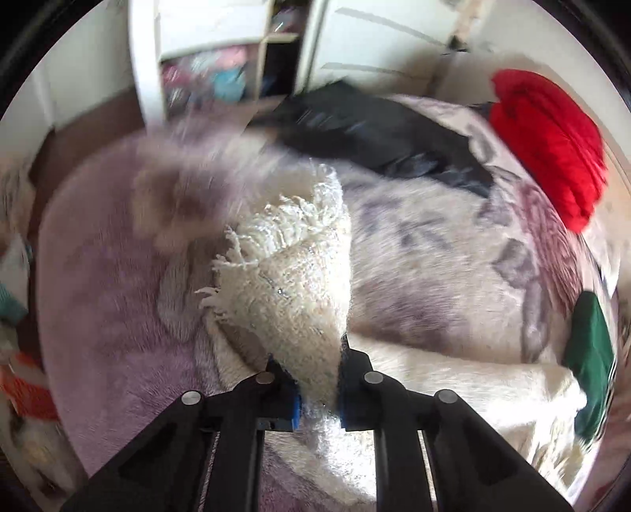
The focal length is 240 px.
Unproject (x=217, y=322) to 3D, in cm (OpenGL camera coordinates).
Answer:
(-8.2, -5.0, -19.3)

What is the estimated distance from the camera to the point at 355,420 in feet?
0.215

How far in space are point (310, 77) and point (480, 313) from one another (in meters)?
0.961

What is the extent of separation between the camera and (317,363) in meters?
0.086

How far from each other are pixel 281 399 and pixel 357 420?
0.087ft

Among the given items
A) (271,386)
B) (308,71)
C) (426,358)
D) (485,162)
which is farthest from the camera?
(308,71)

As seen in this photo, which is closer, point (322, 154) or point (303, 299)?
point (303, 299)

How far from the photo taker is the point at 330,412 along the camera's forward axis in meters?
0.083

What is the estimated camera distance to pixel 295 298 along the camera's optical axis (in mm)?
94

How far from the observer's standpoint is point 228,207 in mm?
244

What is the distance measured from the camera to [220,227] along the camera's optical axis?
0.761ft

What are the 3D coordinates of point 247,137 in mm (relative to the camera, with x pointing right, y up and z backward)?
(-92, 177, -294)

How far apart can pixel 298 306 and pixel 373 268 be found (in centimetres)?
17.2

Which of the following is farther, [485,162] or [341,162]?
[485,162]

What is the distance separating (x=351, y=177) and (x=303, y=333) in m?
0.268

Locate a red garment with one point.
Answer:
[552,145]

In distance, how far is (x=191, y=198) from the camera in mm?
238

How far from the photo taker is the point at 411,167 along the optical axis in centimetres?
31.7

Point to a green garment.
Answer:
(587, 350)

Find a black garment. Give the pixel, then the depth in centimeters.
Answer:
(378,130), 30.6 centimeters

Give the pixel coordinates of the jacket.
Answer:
(453, 378)
